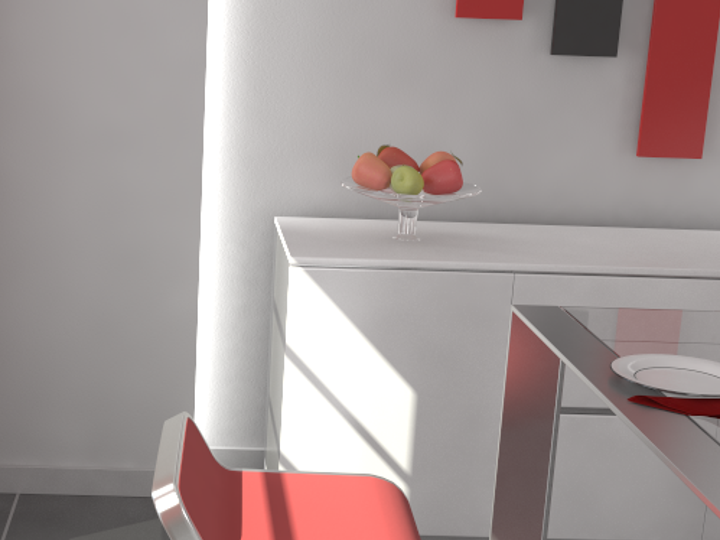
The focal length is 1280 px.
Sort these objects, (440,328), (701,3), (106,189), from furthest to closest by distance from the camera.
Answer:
(701,3), (106,189), (440,328)

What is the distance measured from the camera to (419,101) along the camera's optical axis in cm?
403

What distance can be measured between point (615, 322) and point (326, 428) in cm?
129

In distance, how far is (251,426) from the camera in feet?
13.8

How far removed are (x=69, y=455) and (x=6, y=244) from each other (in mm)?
695

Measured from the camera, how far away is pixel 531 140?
13.5ft

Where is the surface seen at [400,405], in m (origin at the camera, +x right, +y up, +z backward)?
(0.11, -0.37, -3.52)

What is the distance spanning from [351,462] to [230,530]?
5.15ft

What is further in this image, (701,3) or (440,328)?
(701,3)

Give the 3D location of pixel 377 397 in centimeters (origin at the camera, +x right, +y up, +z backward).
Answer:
(5, -35, -350)

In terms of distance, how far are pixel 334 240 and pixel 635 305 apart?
83 cm

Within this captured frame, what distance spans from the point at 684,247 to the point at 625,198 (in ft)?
1.29

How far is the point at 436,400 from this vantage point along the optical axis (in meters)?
3.53

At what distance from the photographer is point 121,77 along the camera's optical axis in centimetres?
369

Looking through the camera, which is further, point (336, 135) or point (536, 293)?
point (336, 135)

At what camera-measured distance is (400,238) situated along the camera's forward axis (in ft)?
12.1

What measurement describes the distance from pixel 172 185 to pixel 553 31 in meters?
1.25

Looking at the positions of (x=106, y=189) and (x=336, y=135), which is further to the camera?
(x=336, y=135)

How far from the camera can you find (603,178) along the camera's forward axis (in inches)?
164

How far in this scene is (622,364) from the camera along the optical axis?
81.2 inches

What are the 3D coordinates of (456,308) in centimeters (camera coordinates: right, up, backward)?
(26, -10, -348)

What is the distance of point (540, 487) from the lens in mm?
2518

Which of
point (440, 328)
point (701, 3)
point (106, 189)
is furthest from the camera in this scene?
point (701, 3)
